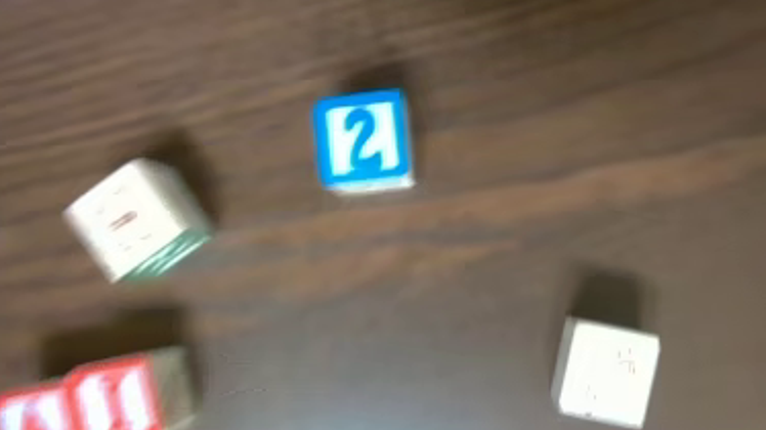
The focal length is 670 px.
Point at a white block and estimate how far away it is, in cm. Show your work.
Pixel: (609, 355)
Edges: (558, 364), (653, 383)
Size in pixels = √((653 − 558)² + (383 − 364)²) = 97 px
Real size ≈ 3.3 cm
Depth = focal length × real size / size in pixels = 670 × 3.3 / 97 = 22.8 cm
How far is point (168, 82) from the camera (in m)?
0.25
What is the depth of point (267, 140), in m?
0.25
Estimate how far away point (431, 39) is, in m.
0.25
